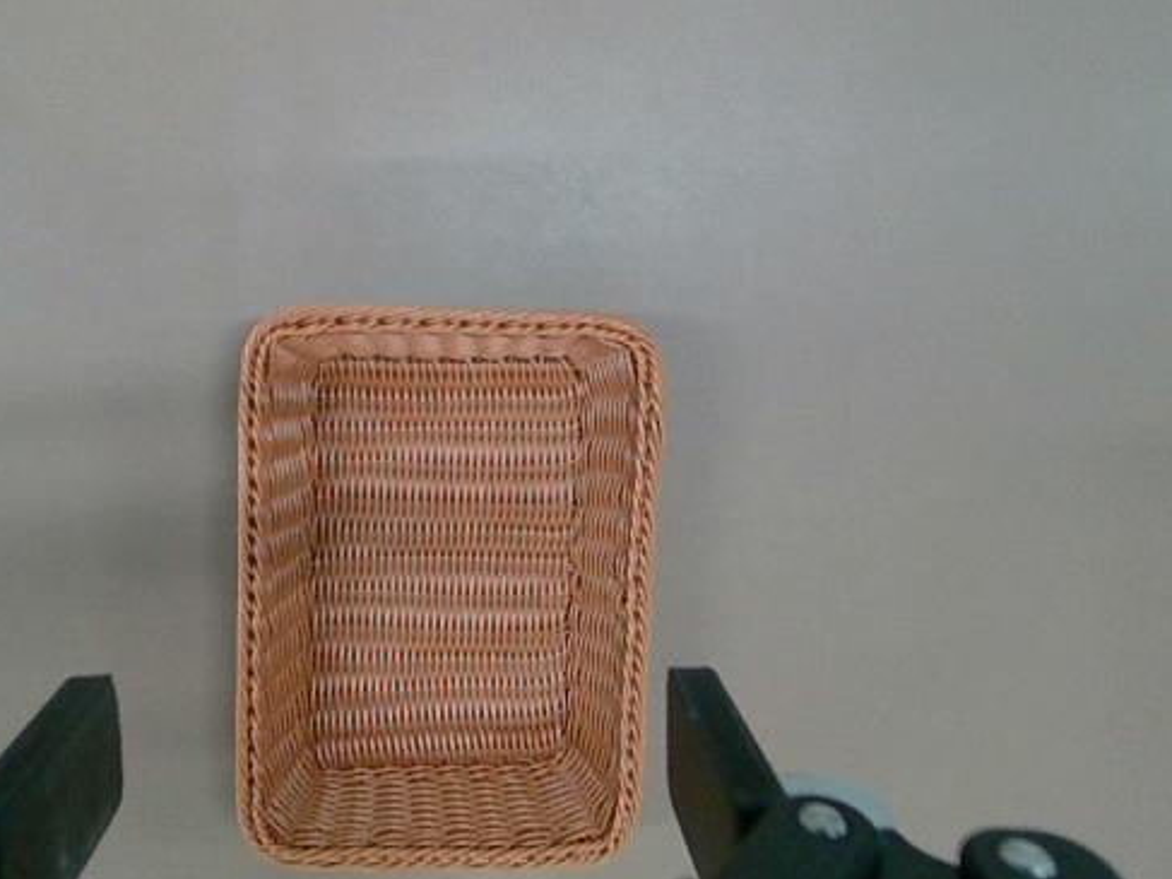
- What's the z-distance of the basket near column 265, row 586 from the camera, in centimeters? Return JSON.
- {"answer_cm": 55}
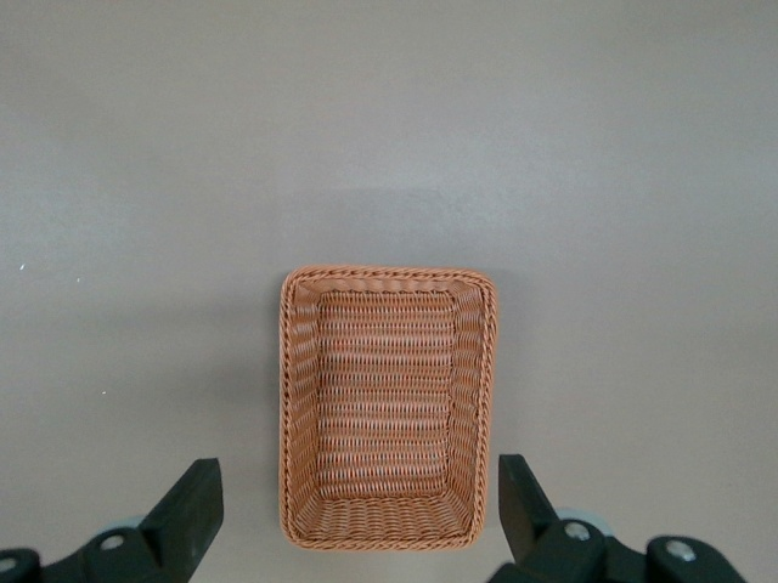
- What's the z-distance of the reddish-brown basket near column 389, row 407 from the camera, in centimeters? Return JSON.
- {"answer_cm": 60}
